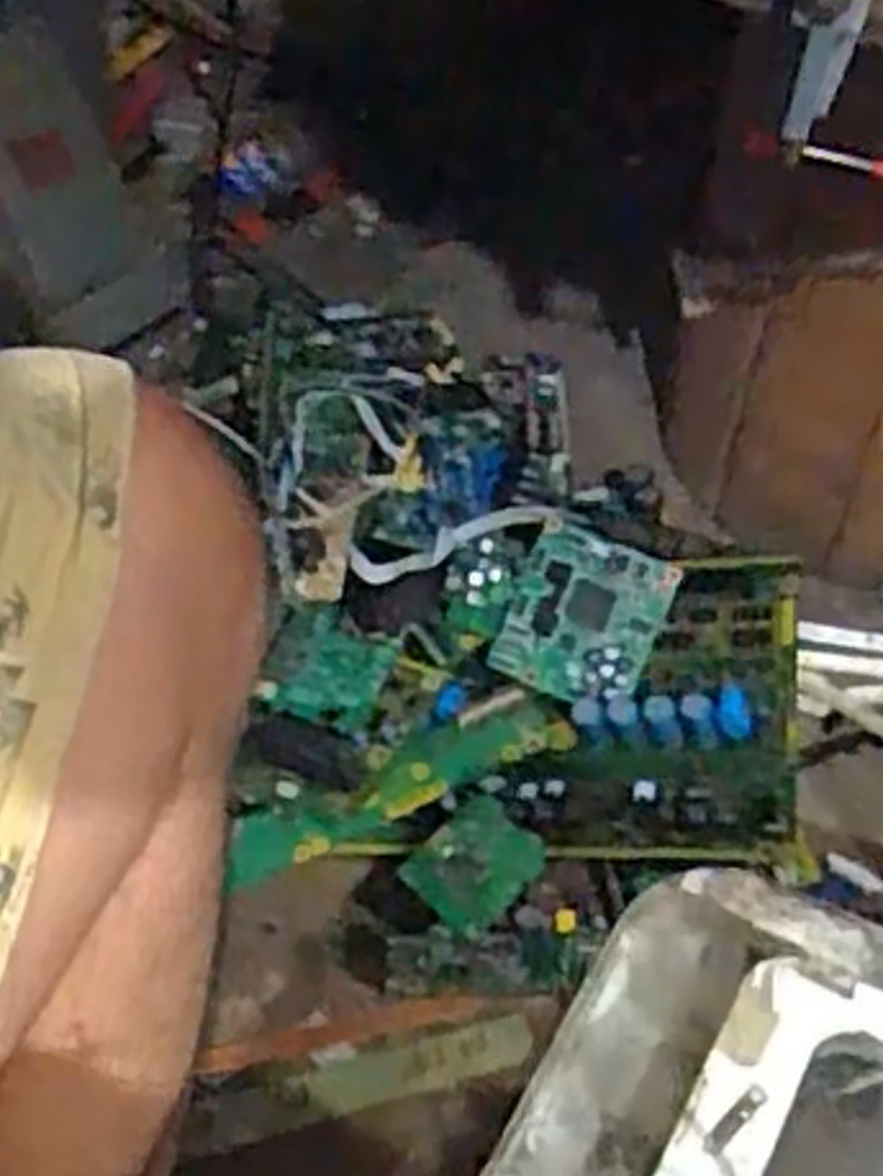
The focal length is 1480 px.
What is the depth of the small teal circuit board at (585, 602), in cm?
84.8
